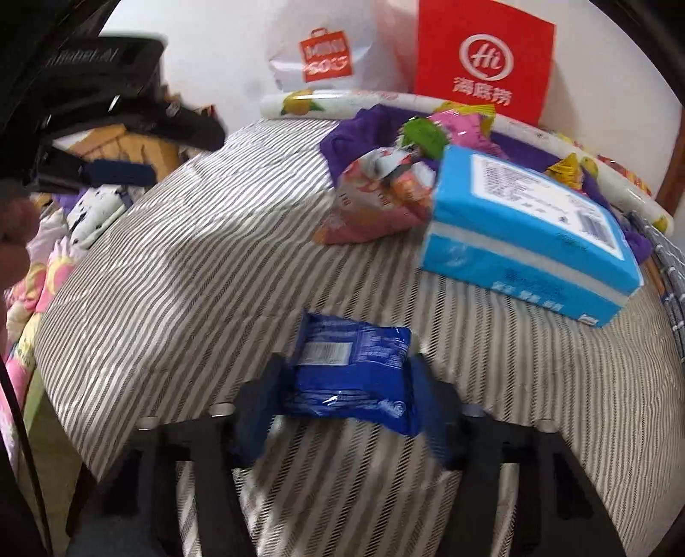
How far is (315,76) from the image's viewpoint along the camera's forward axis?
33.6 centimetres

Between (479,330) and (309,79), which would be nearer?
(479,330)

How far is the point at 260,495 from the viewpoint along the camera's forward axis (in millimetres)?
84

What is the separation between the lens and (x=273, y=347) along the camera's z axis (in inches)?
5.11

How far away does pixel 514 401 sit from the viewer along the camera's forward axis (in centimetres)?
10.7

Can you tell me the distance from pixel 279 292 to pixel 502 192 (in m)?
0.142

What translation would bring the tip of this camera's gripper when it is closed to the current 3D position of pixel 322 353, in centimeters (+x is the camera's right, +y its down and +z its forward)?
(-1.2, -1.0, -2.1)

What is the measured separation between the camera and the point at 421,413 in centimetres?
8.3

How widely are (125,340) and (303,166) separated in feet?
0.780

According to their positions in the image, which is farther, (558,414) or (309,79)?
(309,79)

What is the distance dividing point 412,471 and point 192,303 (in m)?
0.154

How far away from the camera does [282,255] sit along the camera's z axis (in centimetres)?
16.9

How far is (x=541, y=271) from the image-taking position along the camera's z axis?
4.88 inches

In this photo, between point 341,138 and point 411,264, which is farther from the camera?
point 341,138

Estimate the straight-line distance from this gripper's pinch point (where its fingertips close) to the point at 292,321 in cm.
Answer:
3.8

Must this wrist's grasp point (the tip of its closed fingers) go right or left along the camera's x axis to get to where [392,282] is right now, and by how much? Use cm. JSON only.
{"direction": "right", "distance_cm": 2.5}

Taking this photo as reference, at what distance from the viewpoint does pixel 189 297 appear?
0.491ft

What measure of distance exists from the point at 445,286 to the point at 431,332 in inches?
1.37

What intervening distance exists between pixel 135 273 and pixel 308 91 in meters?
0.385

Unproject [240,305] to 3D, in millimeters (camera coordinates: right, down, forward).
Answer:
(-63, 8, 145)

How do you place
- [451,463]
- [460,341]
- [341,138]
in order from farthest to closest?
[341,138], [460,341], [451,463]

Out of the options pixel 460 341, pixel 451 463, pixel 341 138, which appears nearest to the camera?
pixel 451 463

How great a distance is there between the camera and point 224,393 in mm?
114

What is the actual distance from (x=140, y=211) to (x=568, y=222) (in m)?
0.395

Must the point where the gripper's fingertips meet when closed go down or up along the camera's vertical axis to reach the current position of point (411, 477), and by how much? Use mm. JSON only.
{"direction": "down", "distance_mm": 43}

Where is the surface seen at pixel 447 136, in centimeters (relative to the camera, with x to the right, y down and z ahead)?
(9.1, -14.2, 19.9)

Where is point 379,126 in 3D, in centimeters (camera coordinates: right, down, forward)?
(4.0, -20.7, 28.4)
